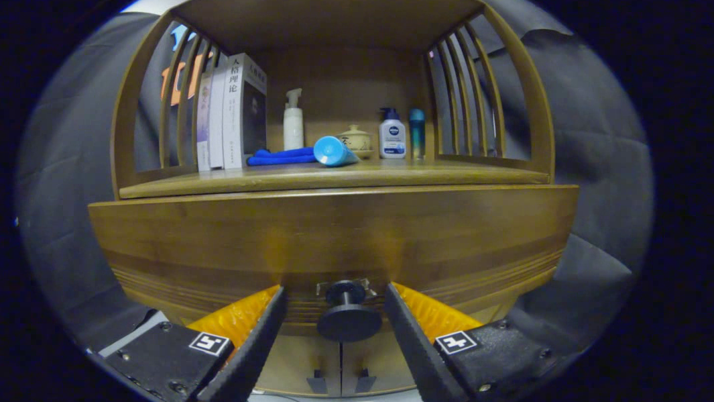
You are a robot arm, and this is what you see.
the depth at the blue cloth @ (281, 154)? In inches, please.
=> I'd say 13.9 inches.
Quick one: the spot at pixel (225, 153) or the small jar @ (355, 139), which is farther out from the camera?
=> Farther: the small jar @ (355, 139)
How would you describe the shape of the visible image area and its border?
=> Circular fisheye view with dark corners.
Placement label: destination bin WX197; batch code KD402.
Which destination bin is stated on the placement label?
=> The stated destination bin is WX197.
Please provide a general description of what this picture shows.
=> The picture shows a gripper with open jaws in front of a wooden cabinet with a knobbed drawer, above which a shelf holds books, bottles, a blue cloth and a small lidded pot.
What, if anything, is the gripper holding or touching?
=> The gripper does not appear to be holding anything; its open jaws are on either side of a dark round knob.
